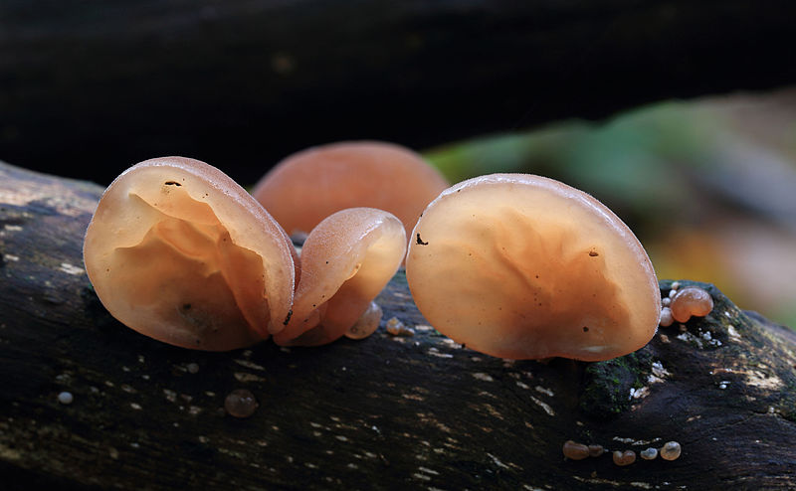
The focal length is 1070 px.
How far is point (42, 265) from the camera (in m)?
0.19
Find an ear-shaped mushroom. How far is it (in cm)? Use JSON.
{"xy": [531, 271], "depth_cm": 16.9}
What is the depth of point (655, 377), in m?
0.18
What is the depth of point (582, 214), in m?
0.15
